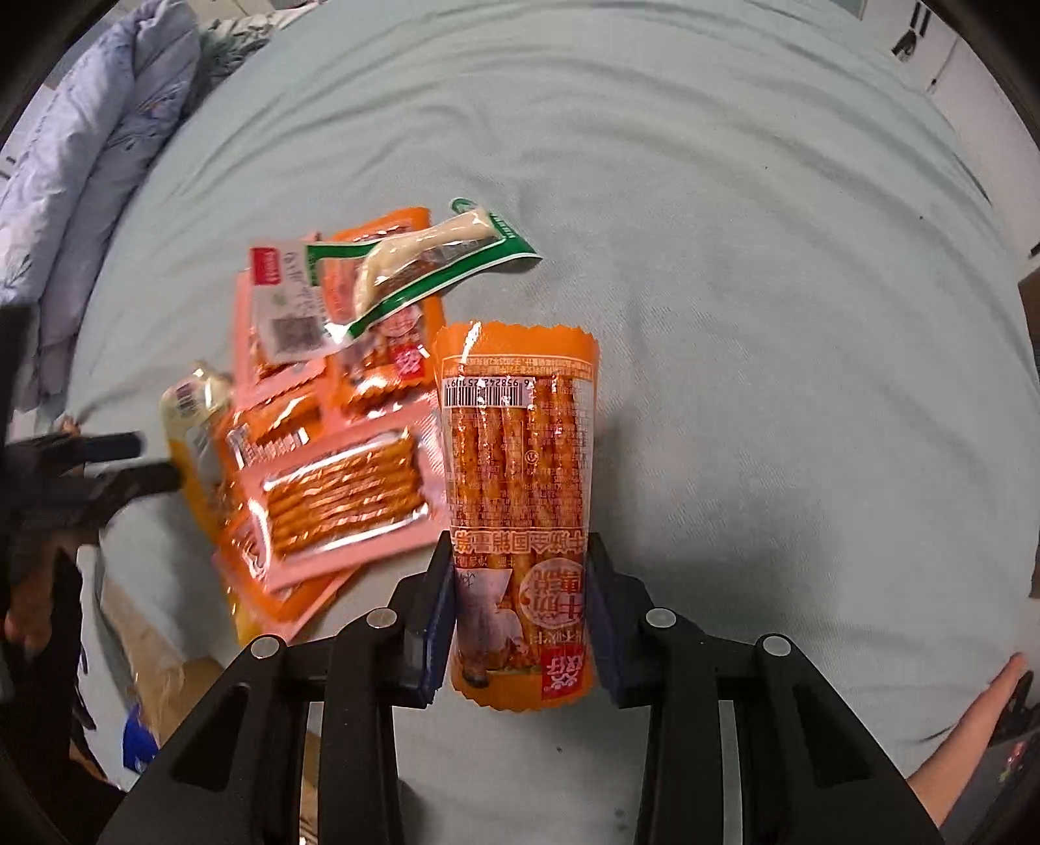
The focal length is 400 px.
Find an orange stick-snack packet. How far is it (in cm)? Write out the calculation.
Position in the image: (516, 468)
Edge pixels: (450, 515), (590, 518)
Apparent size = √((590 − 450)² + (518 − 515)²) = 140 px
Physical size ≈ 3.6 cm
Distance = focal length × physical size / apparent size = 400 × 3.6 / 140 = 10.3 cm
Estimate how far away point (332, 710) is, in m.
0.049
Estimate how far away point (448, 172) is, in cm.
17.8
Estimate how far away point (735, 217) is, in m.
0.144
